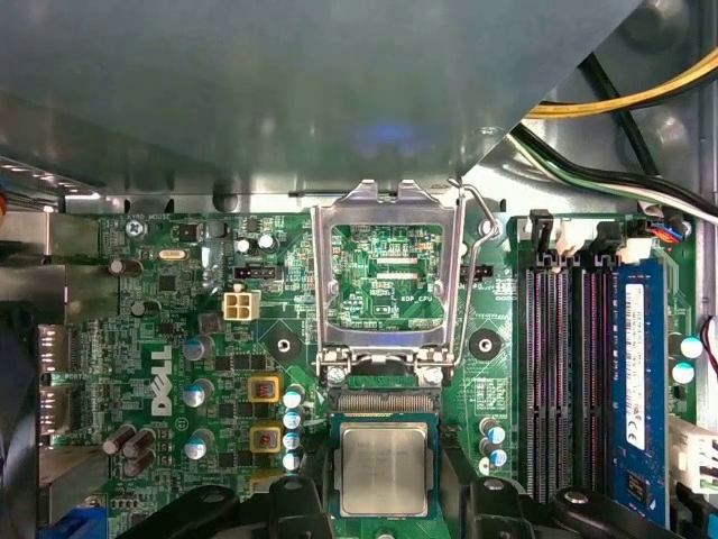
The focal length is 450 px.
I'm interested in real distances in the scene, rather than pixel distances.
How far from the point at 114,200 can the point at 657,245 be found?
0.691 feet

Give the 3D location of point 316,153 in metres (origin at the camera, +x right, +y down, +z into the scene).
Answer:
(-0.011, -0.032, 0.118)

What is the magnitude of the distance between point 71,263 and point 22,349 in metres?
0.05

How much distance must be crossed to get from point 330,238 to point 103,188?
0.09 meters

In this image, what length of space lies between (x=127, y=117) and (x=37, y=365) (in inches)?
2.78

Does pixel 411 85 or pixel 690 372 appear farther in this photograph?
pixel 690 372

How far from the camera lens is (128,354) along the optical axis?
0.545 feet

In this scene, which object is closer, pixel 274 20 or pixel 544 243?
pixel 274 20

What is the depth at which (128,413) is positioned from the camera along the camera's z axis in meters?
0.17

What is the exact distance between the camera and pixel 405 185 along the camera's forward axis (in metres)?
0.13

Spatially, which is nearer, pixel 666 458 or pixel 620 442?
pixel 666 458

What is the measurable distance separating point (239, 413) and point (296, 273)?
0.185 ft

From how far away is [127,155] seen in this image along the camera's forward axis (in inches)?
4.69

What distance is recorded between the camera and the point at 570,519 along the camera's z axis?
0.322ft

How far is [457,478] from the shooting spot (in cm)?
11.8

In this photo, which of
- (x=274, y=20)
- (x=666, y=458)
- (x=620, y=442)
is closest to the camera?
(x=274, y=20)

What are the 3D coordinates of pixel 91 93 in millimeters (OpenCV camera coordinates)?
(-48, -32, 79)

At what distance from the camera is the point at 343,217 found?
14.1 centimetres

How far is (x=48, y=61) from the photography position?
67mm

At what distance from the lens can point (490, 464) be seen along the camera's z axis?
16.3cm

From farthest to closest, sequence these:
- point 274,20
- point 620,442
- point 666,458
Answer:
point 620,442 > point 666,458 > point 274,20

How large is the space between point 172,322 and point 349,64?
0.13 m

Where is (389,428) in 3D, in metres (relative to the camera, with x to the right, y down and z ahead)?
(0.010, 0.052, 0.150)
